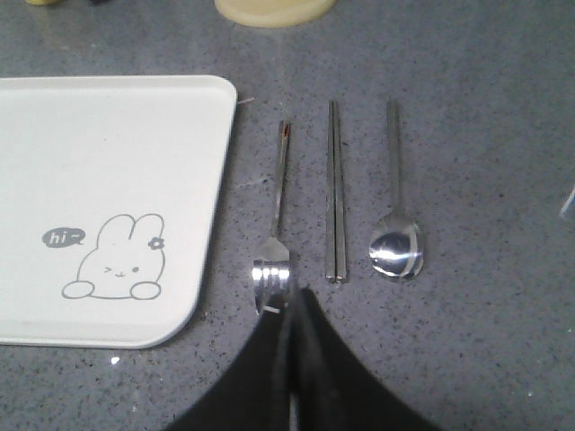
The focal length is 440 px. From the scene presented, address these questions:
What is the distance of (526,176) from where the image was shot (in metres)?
0.339

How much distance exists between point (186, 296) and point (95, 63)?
1.013 ft

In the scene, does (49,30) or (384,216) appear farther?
(49,30)

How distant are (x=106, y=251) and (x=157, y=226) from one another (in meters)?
0.039

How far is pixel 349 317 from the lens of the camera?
0.279 m

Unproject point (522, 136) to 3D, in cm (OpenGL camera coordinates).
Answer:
(19.5, 5.7, -36.5)

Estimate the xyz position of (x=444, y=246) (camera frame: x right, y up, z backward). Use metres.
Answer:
(0.110, -0.029, -0.306)

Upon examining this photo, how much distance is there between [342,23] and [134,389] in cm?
41.3

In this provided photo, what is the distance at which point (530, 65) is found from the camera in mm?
423

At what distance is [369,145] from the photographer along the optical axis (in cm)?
37.1

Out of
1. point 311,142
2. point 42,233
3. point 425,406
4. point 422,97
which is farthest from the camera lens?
point 422,97

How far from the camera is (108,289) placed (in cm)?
30.2

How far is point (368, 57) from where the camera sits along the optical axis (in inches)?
17.62

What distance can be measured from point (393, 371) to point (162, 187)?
219 mm

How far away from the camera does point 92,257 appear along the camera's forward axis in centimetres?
31.9

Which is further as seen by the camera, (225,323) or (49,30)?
(49,30)

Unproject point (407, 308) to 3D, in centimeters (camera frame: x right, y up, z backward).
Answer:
(7.7, -6.5, -28.0)

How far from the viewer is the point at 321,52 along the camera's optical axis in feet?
1.509

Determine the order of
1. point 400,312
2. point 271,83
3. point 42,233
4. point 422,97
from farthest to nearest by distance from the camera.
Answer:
point 271,83, point 422,97, point 42,233, point 400,312

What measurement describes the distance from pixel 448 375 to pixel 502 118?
9.14 inches

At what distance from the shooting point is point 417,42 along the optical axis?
1.507 ft

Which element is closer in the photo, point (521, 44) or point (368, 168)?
point (368, 168)

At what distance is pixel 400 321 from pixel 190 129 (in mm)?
242
